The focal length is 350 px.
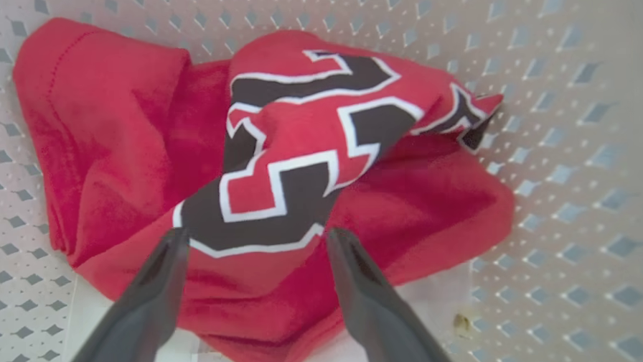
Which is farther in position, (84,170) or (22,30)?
(84,170)

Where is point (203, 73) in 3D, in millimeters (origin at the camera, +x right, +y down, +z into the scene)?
(-53, -48, 152)

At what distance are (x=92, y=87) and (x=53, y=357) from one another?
14.3 cm

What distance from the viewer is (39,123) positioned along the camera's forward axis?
0.133m

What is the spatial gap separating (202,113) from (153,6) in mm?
48

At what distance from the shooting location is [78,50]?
0.125m

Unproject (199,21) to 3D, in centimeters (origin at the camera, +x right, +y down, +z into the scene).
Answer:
(-4.8, -6.4, 13.4)

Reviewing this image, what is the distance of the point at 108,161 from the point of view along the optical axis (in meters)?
0.140

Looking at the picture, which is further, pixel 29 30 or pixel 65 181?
pixel 65 181

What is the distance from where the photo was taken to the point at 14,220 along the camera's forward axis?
13.5cm

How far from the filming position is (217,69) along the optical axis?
0.152 metres

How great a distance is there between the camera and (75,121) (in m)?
0.133

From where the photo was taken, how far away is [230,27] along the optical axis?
0.138 m

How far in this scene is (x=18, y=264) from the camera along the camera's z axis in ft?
0.452

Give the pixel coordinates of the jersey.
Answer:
[296, 154]

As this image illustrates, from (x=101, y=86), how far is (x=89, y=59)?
0.47 inches

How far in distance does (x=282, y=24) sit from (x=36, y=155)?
0.125 meters

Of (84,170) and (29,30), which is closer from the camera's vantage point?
(29,30)
